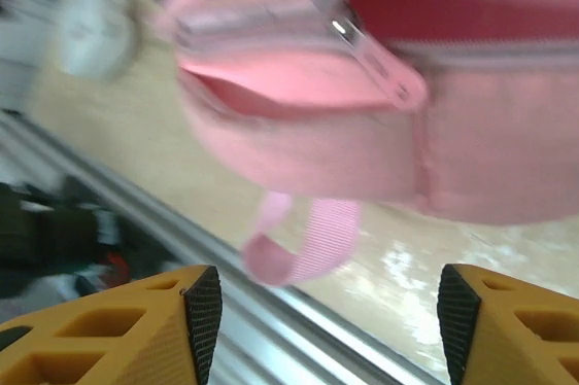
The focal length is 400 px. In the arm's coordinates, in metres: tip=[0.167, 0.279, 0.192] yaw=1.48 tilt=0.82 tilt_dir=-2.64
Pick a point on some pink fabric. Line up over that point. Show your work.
Pink fabric: at (470, 139)
Where the gripper would land: (484, 245)
Offset right in the image ~ 0.024 m, after correcting for the viewing angle (in raw pixels, the point is left of the landing spot)
Offset up in the image ~ 0.040 m
Image right, in the arm's axes = (cos(yaw), sin(yaw)) = (cos(1.48), sin(1.48)) = (0.091, 0.996)
Image up, in the arm's axes = (-sin(yaw), cos(yaw)) = (-0.996, 0.091)
Move = offset right * image right + offset up * image up = 0.024 * (0.091, 0.996) + 0.040 * (-0.996, 0.091) = (-0.038, 0.028) m
Goal = tip + move = (0.167, 0.279) + (-0.038, 0.028) = (0.129, 0.307) m
Distance to move = sqrt((-0.038)**2 + 0.028**2) = 0.047 m
Lined up to begin with (within 0.02 m)? 0.047 >= 0.02, so no
